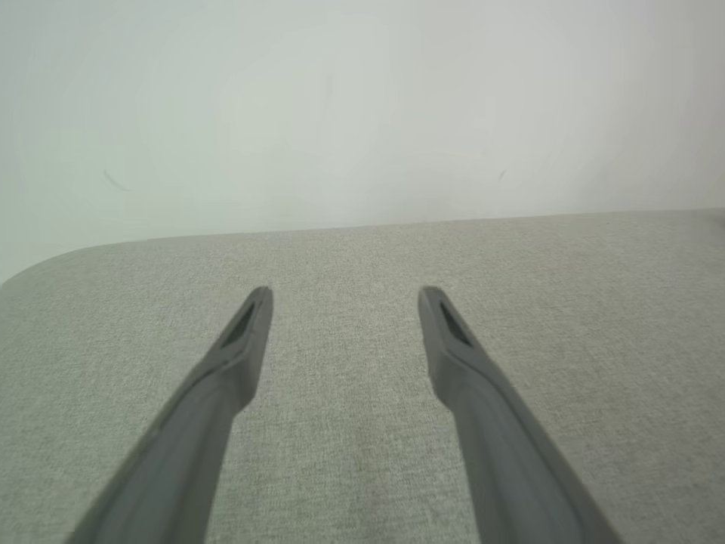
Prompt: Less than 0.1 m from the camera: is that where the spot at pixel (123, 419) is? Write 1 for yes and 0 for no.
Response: 0

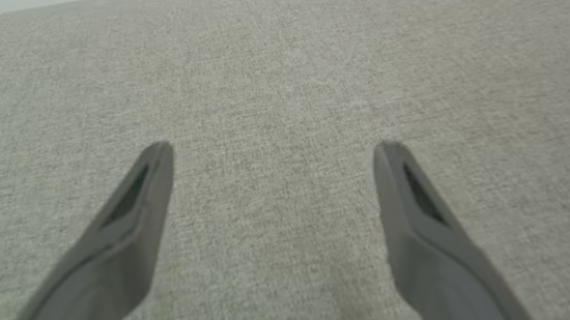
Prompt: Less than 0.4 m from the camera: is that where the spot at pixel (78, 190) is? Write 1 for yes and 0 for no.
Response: 1

